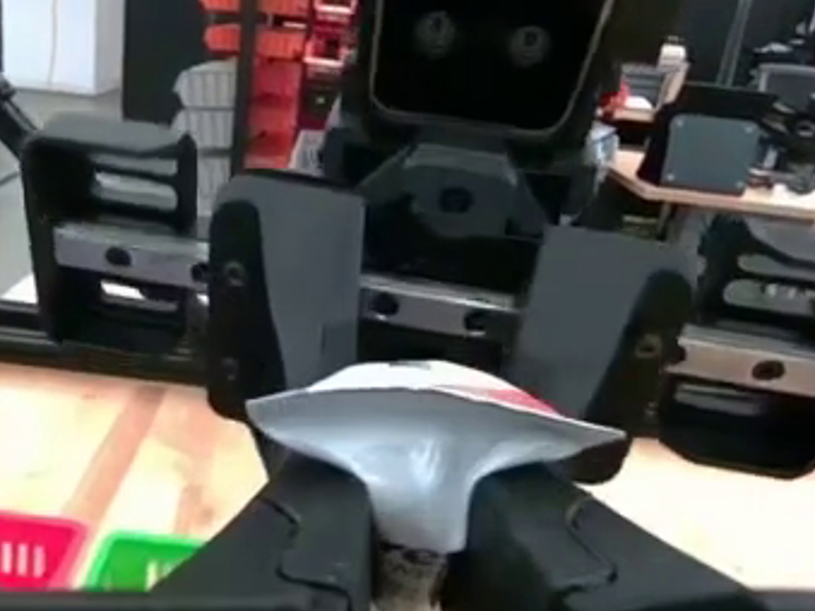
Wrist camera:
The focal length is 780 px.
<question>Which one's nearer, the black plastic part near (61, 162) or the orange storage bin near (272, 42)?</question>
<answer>The black plastic part.</answer>
